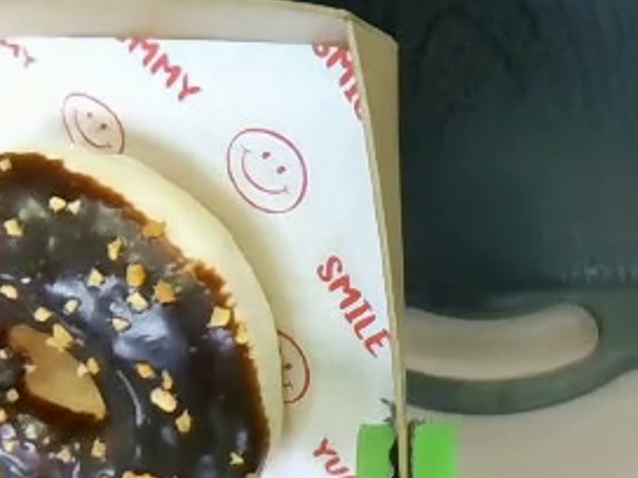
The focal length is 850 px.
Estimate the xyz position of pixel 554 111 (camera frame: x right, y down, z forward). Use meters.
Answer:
(0.081, -0.044, 0.284)

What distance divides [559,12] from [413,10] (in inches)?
1.92

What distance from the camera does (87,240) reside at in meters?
0.140

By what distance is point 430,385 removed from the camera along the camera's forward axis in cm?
30.4

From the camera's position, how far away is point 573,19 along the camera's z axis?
0.270 meters

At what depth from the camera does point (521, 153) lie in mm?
292

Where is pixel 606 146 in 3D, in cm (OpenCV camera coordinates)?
(10.1, -3.3, 28.6)

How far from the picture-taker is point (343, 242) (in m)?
0.148

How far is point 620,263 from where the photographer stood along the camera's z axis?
11.96 inches

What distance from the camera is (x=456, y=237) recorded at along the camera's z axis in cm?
30.9

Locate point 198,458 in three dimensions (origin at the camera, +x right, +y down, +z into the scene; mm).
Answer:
(-22, 39, 149)

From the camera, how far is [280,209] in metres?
0.149

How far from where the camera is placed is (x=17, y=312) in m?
0.150

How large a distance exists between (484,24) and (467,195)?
0.205 ft
